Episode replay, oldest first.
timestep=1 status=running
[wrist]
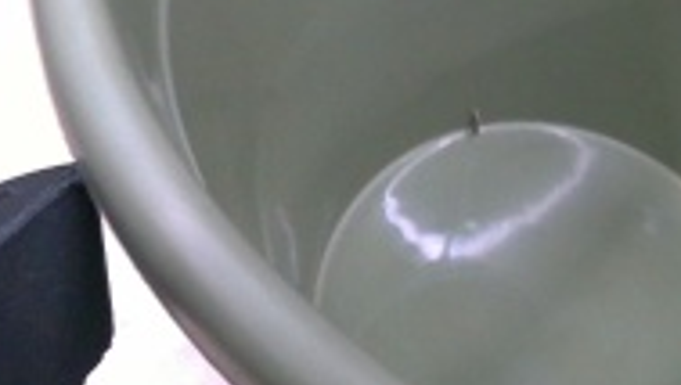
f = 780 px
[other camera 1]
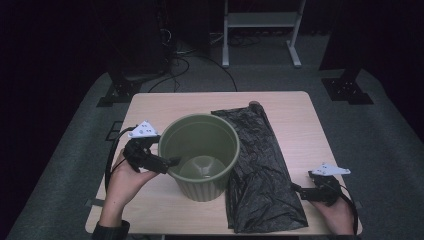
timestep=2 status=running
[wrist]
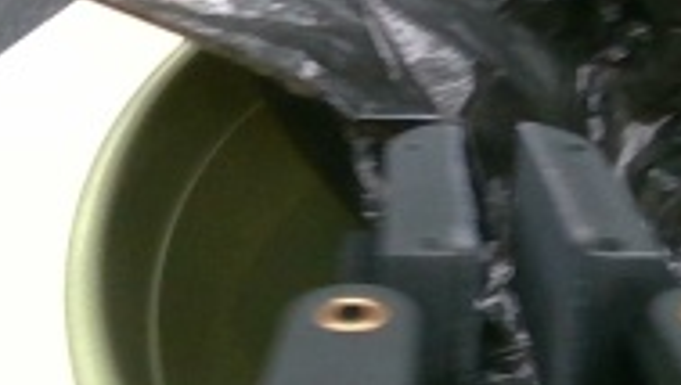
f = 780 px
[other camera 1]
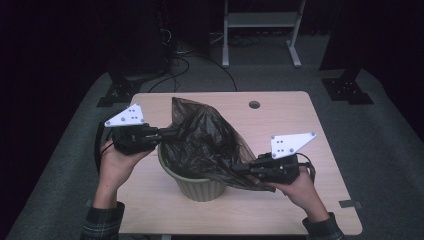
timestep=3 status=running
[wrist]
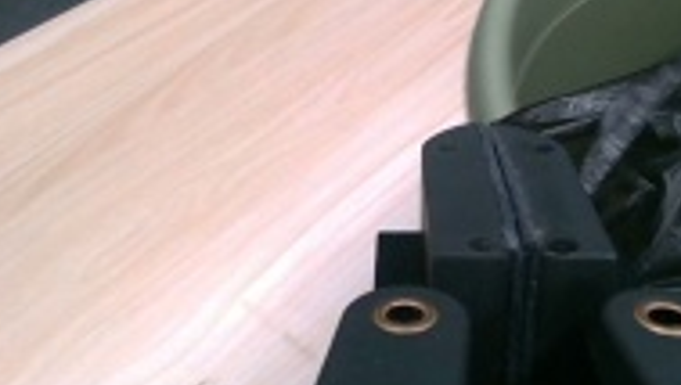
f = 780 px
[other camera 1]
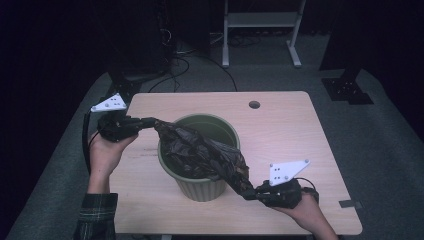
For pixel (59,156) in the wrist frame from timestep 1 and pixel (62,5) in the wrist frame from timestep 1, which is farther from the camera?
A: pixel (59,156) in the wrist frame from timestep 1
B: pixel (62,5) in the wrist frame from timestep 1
A
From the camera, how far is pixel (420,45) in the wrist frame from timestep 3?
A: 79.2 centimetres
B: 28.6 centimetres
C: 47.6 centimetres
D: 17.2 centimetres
C
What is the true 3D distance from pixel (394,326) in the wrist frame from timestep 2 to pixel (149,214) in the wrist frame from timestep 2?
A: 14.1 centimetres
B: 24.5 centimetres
A
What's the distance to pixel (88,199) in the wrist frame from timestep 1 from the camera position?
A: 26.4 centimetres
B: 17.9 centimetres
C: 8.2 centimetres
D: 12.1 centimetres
C
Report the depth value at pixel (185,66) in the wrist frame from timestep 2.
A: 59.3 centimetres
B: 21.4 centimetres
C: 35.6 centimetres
B
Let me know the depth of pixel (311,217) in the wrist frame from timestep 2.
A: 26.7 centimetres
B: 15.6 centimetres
A
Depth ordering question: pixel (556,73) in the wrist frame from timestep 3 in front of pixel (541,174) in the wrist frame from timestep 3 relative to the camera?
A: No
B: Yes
A
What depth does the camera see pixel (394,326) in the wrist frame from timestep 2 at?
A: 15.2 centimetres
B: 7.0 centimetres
B
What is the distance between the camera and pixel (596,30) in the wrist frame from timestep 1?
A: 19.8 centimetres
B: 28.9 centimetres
A
